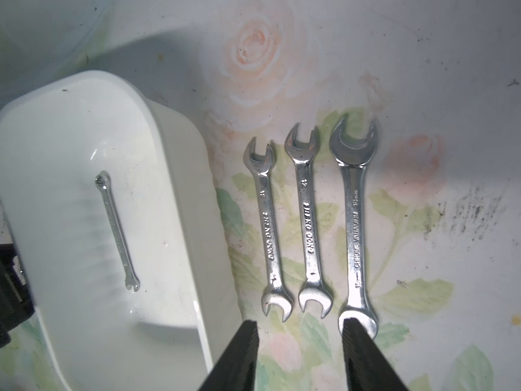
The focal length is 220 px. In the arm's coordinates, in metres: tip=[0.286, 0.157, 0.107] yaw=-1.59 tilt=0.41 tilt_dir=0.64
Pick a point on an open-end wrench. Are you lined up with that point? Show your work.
Open-end wrench: pixel (353, 156)
Spot straight below the gripper: (323, 248)
Offset right in the picture ≈ 0.021 m
Offset up in the picture ≈ 0.071 m
Picture right, in the arm's axes = (cos(yaw), sin(yaw)) = (cos(-1.59), sin(-1.59)) = (-0.019, -1.000)
Picture up, in the arm's axes = (-sin(yaw), cos(yaw)) = (1.000, -0.019)
Move = offset right · picture right + offset up · picture up = 0.021 · (-0.019, -1.000) + 0.071 · (1.000, -0.019) = (0.071, -0.022) m
Goal = tip + move = (0.286, 0.157) + (0.071, -0.022) = (0.357, 0.135) m
Length of the move = √(0.071² + (-0.022)²) = 0.074 m
Lined up (within 0.02 m)? 0.074 ≥ 0.02, so no
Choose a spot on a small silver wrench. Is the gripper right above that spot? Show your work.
Small silver wrench: pixel (103, 182)
Spot straight below the gripper: (323, 248)
Offset right in the picture ≈ -0.232 m
Offset up in the picture ≈ 0.048 m
Picture right, in the arm's axes = (cos(yaw), sin(yaw)) = (cos(-1.59), sin(-1.59)) = (-0.019, -1.000)
Picture up, in the arm's axes = (-sin(yaw), cos(yaw)) = (1.000, -0.019)
Move = offset right · picture right + offset up · picture up = -0.232 · (-0.019, -1.000) + 0.048 · (1.000, -0.019) = (0.052, 0.231) m
Goal = tip + move = (0.286, 0.157) + (0.052, 0.231) = (0.338, 0.388) m
Length of the move = √(0.052² + 0.231²) = 0.237 m
Lined up (within 0.02 m)? 0.237 ≥ 0.02, so no
